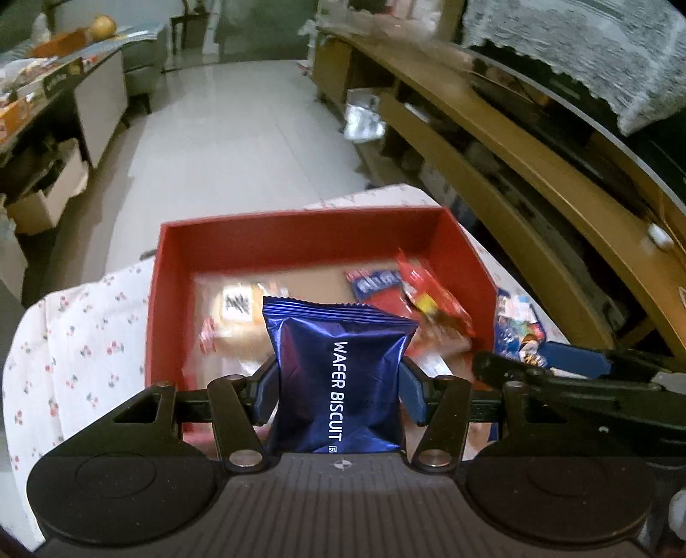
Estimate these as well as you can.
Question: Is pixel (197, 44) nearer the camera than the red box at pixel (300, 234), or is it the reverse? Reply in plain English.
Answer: The nearer one is the red box at pixel (300, 234).

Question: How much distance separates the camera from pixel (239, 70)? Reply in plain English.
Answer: 167.4 cm from the camera.

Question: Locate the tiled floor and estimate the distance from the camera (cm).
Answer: (239, 129), 110.6 cm

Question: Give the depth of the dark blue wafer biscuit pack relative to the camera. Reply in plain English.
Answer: Looks like 14.2 cm.

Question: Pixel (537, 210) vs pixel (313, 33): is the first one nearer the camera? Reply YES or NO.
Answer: YES.

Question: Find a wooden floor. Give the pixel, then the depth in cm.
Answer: I don't see any wooden floor in this image.

